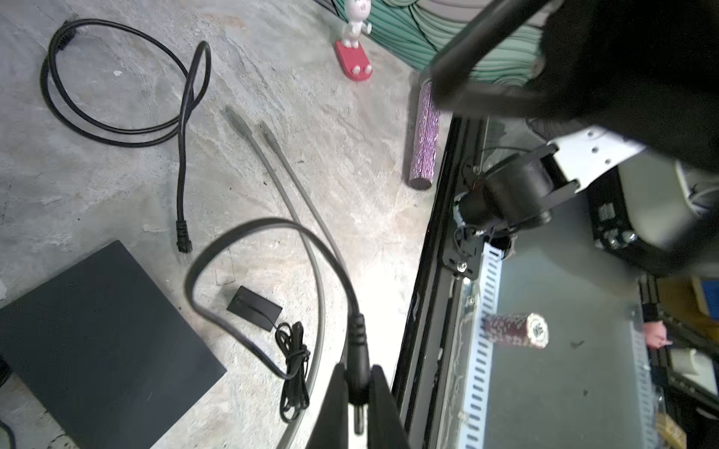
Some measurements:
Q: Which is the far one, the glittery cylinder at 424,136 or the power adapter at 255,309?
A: The glittery cylinder.
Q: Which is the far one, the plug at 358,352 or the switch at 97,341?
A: The switch.
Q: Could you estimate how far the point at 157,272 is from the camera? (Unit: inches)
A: Approx. 10.4 inches.
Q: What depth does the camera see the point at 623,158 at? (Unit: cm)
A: Approx. 27.3 centimetres.
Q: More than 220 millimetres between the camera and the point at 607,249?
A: Yes.
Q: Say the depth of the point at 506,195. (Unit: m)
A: Approx. 0.306 metres.
